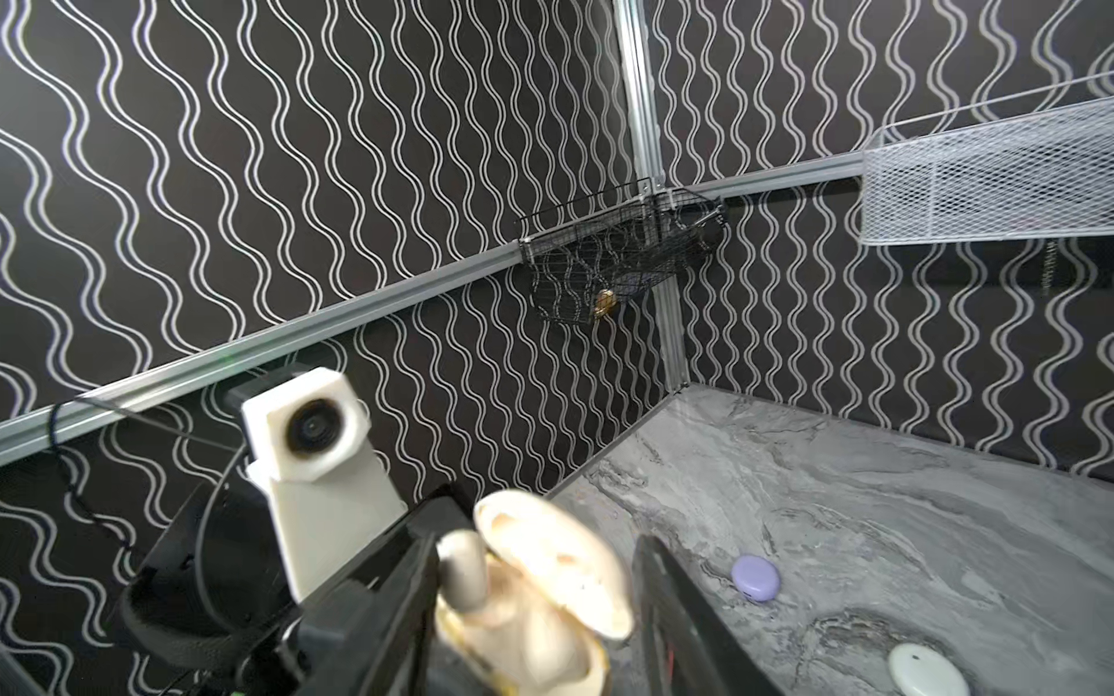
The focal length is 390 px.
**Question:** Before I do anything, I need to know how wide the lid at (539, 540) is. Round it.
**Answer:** 2 cm.

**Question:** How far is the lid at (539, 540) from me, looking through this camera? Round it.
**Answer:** 11 cm.

